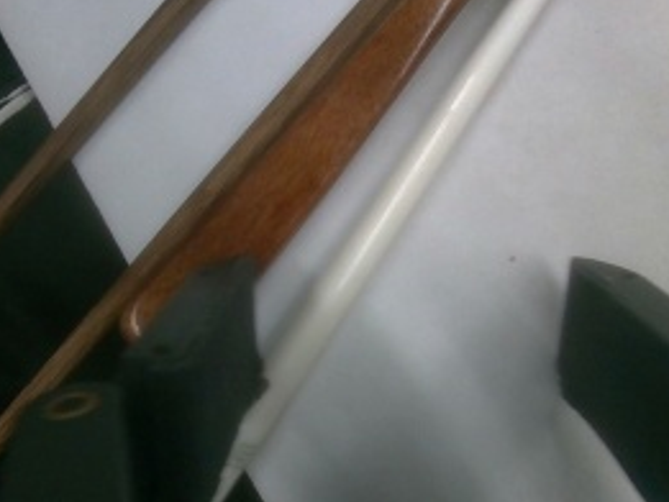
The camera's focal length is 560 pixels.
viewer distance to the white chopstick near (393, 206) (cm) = 11
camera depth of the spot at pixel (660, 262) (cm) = 11
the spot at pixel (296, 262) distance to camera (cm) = 11
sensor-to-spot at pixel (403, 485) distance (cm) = 11
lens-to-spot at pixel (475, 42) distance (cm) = 11
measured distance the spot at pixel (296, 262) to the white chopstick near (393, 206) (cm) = 2
